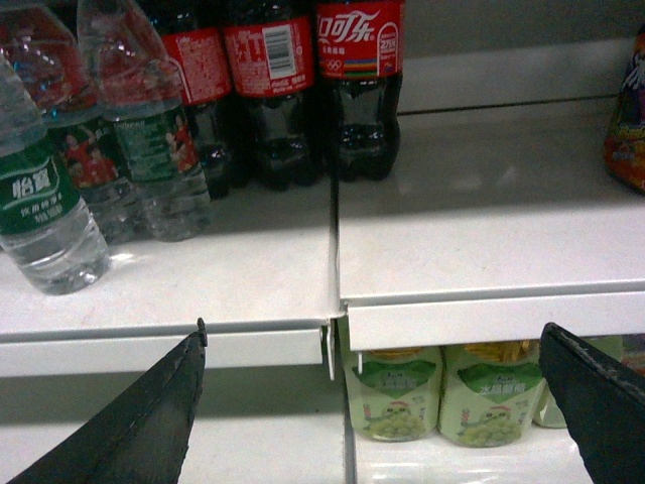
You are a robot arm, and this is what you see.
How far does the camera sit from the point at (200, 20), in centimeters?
33.8 centimeters
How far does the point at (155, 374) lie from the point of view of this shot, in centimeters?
8.1 centimeters
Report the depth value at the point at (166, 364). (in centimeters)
8.5 centimeters
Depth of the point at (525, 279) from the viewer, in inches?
10.7 inches
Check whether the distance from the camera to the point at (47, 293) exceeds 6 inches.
Yes
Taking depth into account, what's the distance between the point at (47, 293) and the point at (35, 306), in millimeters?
12 millimeters
